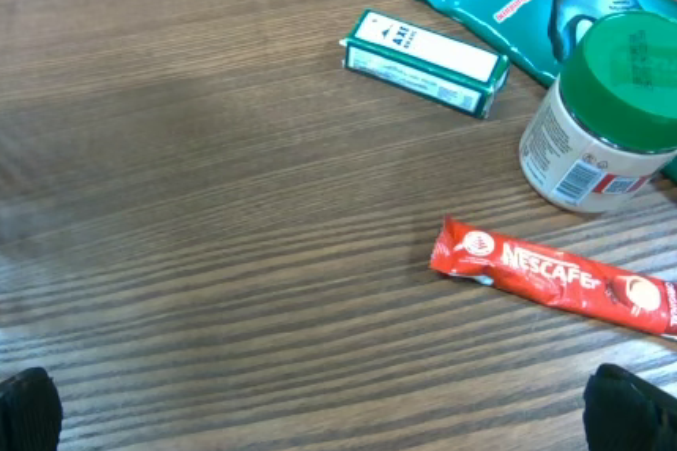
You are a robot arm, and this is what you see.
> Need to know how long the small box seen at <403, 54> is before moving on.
Somewhere around 3.7 inches.
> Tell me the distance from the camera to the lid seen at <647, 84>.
The lid seen at <647, 84> sits about 8.5 inches away.
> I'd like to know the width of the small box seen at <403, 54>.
I'd estimate 1.4 inches.
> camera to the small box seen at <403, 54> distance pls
11.8 inches, roughly.
